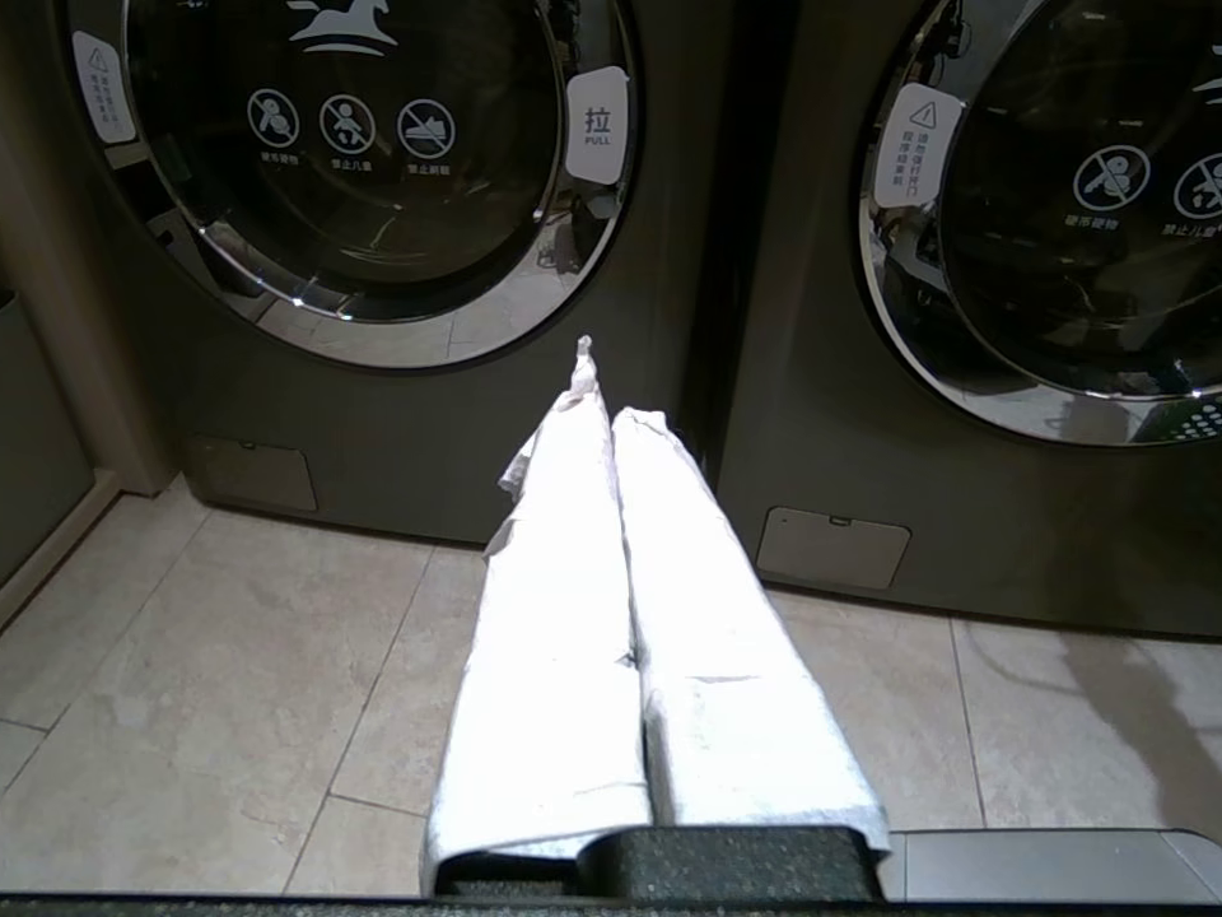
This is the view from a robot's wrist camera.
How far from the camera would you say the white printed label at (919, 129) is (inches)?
26.7 in
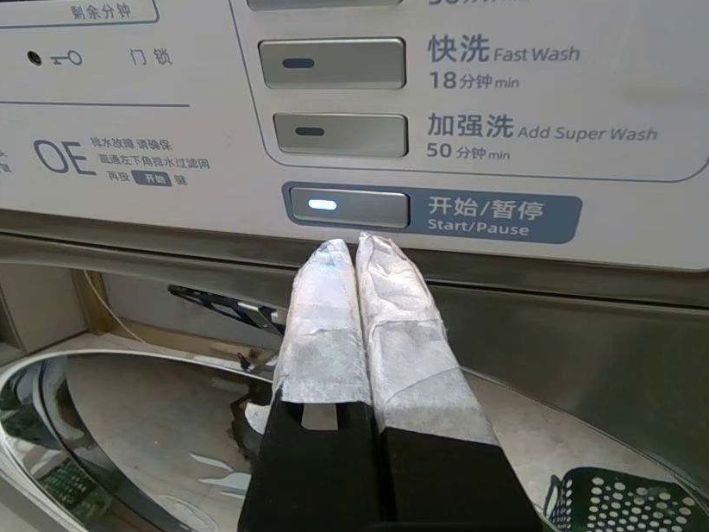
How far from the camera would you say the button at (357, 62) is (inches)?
4.4 in
